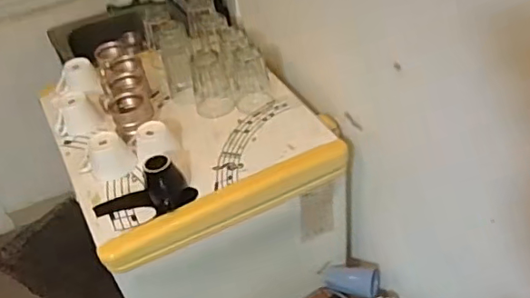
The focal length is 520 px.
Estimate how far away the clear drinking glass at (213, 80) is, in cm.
116.0
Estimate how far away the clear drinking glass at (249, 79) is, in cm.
115.4
